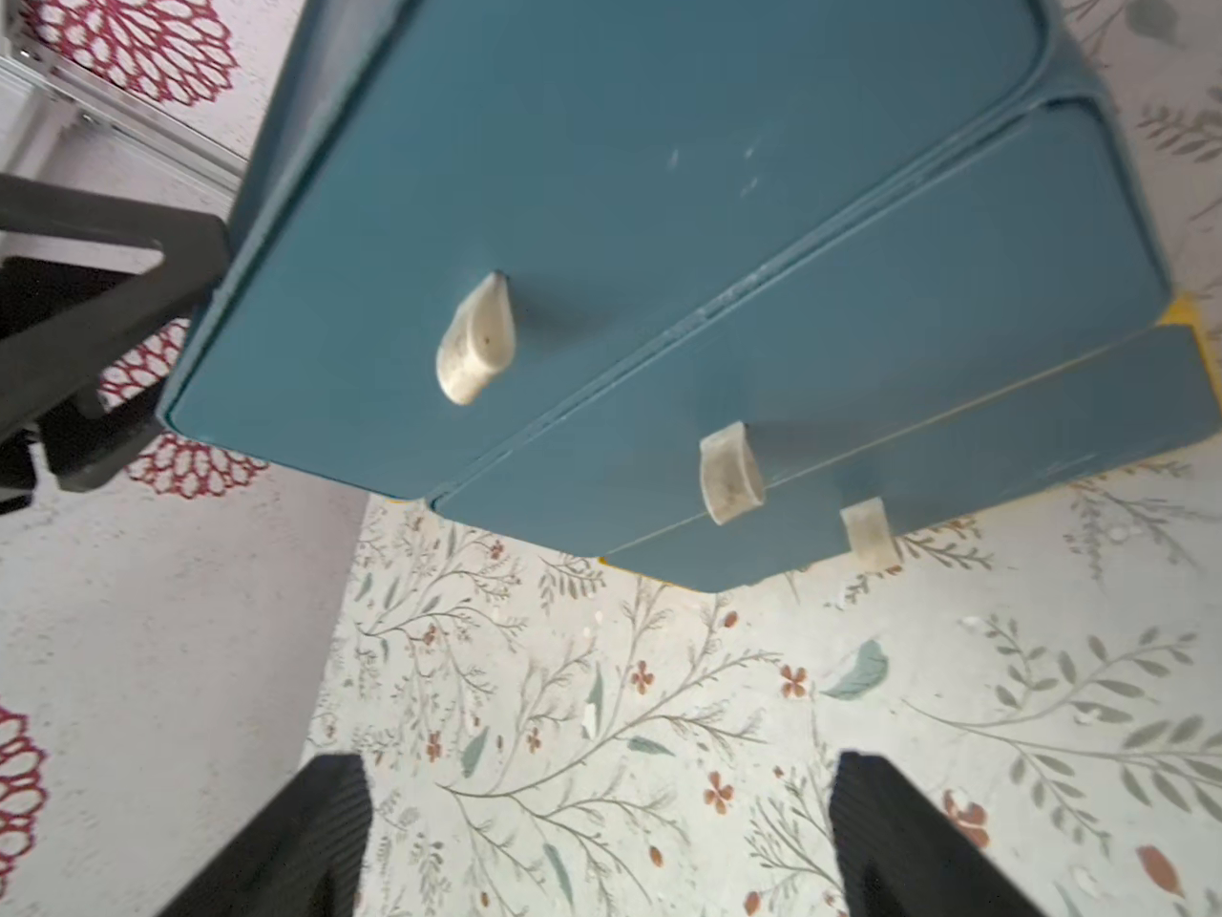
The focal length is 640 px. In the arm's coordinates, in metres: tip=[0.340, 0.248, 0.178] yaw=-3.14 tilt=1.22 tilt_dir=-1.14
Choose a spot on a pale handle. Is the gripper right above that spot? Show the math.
Pale handle: pixel (475, 339)
Going straight down, the gripper lands at: (1024, 836)
Error right in the image ≈ -0.002 m
Error up in the image ≈ 0.066 m
Image right, in the arm's axes = (cos(yaw), sin(yaw)) = (cos(-3.14), sin(-3.14)) = (-1.000, -0.002)
Image up, in the arm's axes = (-sin(yaw), cos(yaw)) = (0.002, -1.000)
Move = error right * image right + error up * image up = -0.002 * (-1.000, -0.002) + 0.066 * (0.002, -1.000) = (0.002, -0.066) m
Goal = tip + move = (0.340, 0.248) + (0.002, -0.066) = (0.342, 0.182) m
Distance to move = sqrt(0.002^2 + (-0.066)^2) = 0.066 m
Lined up (within 0.02 m)? 0.066 >= 0.02, so no
